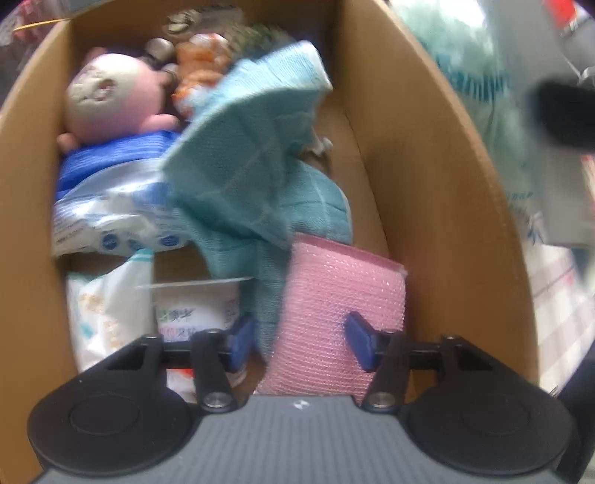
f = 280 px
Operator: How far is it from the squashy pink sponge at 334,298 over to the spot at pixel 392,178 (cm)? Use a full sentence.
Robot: The squashy pink sponge at 334,298 and the spot at pixel 392,178 sit about 9.6 cm from each other.
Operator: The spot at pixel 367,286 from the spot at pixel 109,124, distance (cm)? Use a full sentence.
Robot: The vector from the spot at pixel 367,286 to the spot at pixel 109,124 has a length of 20.5 cm.
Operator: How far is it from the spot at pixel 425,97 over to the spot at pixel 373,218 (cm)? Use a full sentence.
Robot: Measured point to point, the spot at pixel 425,97 and the spot at pixel 373,218 are 10.4 cm apart.
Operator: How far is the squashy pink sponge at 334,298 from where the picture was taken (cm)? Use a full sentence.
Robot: The depth of the squashy pink sponge at 334,298 is 15.7 cm.
